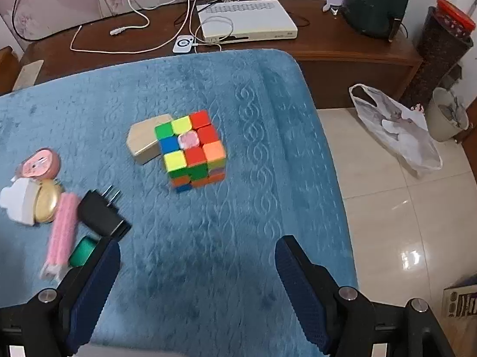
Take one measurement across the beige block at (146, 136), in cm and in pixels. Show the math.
Real span: about 5.5 cm
Endpoints: (137, 162), (153, 116)
Span in the image = sqrt((153 - 137)^2 + (162 - 116)^2) = 49 px
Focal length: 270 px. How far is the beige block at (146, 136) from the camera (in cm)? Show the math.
Depth = focal length * real span / span in the image = 270 * 5.5 / 49 = 30.3 cm
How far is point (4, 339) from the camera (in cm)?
5.6
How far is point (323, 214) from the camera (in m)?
0.25
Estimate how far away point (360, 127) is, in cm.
104.3
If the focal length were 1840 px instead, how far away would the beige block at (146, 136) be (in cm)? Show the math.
Depth = focal length * real span / span in the image = 1840 * 5.5 / 49 = 206.5 cm
